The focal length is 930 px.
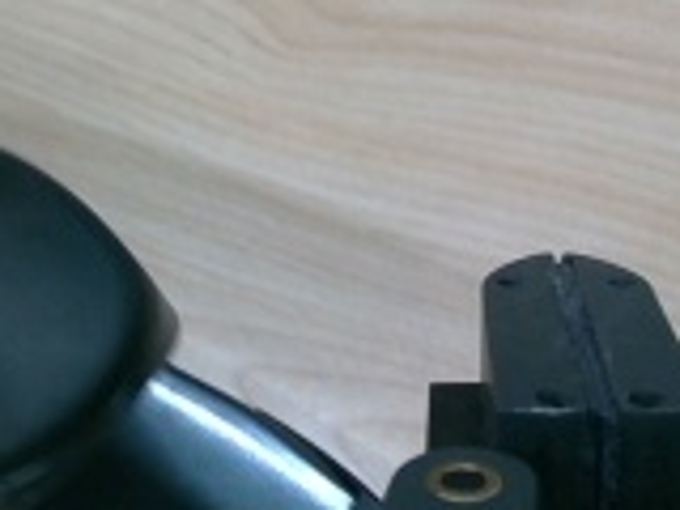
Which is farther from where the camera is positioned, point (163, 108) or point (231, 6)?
point (231, 6)

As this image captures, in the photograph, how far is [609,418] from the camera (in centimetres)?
6.2

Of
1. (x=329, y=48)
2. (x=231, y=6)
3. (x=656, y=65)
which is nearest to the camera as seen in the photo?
(x=656, y=65)

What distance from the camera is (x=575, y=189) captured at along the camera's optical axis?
21.1 cm

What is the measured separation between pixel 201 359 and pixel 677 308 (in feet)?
0.343

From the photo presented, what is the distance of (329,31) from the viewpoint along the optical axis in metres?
0.270

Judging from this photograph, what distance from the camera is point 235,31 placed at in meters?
0.282

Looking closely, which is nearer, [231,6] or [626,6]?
[626,6]

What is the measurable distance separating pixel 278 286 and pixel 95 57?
0.115 m

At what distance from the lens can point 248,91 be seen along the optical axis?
0.264 meters

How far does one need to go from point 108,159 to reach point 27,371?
13.0 cm

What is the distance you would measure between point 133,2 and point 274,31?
0.179 feet

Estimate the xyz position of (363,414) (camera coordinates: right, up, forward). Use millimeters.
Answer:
(5, -33, 192)

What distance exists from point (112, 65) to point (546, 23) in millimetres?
129

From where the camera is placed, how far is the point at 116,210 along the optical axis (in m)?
0.249

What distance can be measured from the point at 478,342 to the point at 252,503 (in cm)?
5.8

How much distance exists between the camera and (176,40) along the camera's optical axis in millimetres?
287

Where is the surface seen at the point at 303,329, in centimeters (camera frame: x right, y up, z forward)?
(-0.7, -1.7, 20.9)

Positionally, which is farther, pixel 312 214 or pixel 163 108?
pixel 163 108

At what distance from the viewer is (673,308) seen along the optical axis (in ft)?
0.606

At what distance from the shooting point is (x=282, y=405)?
0.199 meters

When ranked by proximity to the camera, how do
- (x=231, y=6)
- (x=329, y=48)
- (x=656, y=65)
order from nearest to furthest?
(x=656, y=65)
(x=329, y=48)
(x=231, y=6)

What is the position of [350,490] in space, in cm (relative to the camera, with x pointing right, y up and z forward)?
(0.2, -4.3, 16.8)
